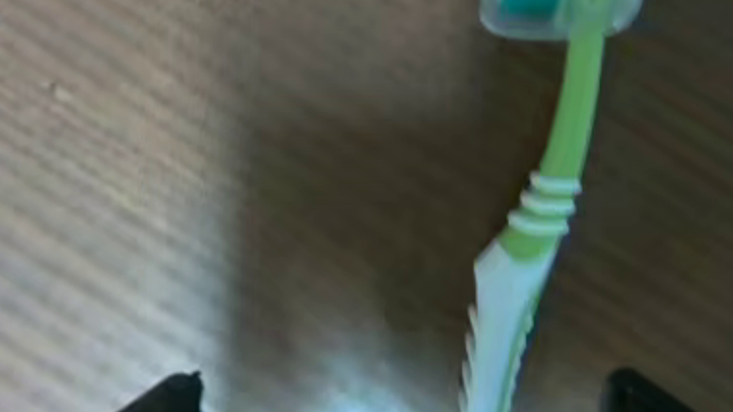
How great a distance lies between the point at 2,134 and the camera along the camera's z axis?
0.387ft

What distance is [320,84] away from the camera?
0.111m

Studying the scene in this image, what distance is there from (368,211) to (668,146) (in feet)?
0.175

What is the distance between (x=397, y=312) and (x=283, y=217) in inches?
1.04

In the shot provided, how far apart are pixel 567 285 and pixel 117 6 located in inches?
3.74

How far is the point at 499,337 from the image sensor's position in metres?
0.105

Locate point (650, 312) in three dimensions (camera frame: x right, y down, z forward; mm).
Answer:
(50, 19, 109)

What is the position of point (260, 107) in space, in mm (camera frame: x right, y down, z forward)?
(-19, -18, 113)

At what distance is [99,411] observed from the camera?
0.120 meters

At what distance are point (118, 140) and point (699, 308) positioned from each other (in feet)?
0.354

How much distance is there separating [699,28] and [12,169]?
0.412 feet

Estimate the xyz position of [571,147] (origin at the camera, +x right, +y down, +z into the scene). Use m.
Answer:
(0.034, -0.010, 0.103)

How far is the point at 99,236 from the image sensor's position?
118 millimetres

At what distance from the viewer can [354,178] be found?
11.2cm

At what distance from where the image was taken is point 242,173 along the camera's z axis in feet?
0.374

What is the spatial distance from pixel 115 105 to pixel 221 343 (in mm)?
48

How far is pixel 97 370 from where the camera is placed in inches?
4.71

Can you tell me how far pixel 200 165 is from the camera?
0.115 metres
